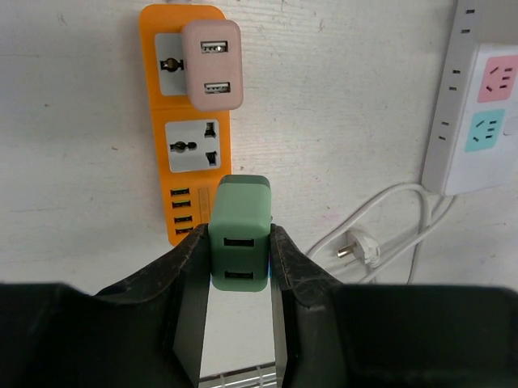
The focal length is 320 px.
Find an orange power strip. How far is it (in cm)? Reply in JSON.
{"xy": [188, 191], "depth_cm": 22.0}
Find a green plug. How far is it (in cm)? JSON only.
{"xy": [241, 212], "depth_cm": 13.4}
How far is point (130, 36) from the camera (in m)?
0.197
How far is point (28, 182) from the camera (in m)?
0.218
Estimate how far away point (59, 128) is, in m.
0.209
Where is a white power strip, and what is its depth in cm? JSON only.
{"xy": [472, 153], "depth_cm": 27.6}
